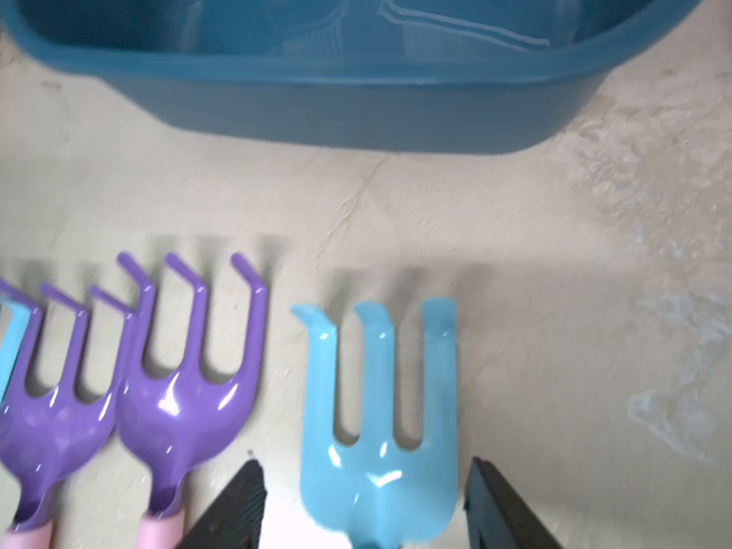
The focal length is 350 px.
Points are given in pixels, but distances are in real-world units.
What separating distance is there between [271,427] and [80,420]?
0.338 feet

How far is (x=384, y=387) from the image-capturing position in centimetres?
15.5

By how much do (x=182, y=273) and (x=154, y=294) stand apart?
32 mm

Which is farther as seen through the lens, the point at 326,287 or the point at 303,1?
the point at 303,1

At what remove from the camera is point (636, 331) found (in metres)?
0.142

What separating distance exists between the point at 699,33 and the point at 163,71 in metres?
0.220

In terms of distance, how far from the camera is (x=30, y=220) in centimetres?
22.0

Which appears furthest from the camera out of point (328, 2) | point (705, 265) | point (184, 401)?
point (328, 2)

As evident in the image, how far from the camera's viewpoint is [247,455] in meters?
0.166

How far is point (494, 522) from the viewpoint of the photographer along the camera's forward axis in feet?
0.260

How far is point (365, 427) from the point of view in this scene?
153mm

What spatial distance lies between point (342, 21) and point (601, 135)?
0.139 m

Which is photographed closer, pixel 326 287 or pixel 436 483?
pixel 436 483

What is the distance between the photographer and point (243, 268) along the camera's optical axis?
0.572 ft

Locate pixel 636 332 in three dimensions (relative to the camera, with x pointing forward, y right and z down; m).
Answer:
(0.142, 0.109, 0.022)

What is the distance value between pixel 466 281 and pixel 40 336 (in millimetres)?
239

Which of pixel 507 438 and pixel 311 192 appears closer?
pixel 507 438

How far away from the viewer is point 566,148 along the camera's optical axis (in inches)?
6.35

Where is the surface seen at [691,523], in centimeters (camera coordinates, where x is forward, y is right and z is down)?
(12.6, 11.9, 8.5)

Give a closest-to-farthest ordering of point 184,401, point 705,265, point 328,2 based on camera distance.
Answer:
point 705,265 → point 184,401 → point 328,2

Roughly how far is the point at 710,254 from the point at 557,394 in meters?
0.080

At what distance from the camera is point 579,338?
14.6cm

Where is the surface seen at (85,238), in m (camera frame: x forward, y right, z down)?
(0.209, -0.164, -0.019)
